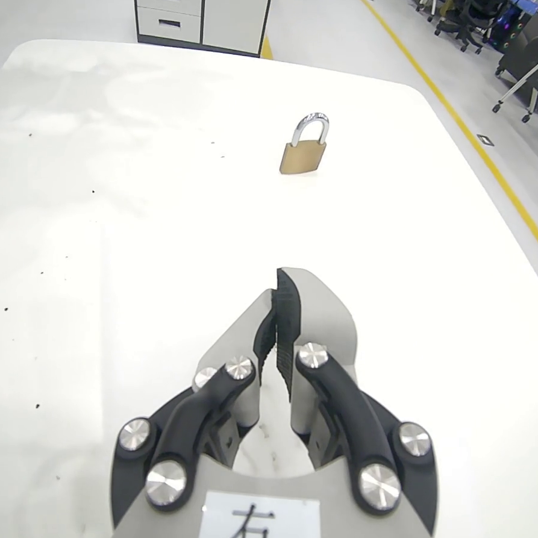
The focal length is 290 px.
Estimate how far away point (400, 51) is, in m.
2.723
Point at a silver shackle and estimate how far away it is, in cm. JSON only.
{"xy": [311, 117], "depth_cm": 26.5}
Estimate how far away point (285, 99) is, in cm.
38.0
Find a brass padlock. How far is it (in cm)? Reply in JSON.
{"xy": [300, 155], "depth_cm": 29.7}
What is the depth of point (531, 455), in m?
0.210
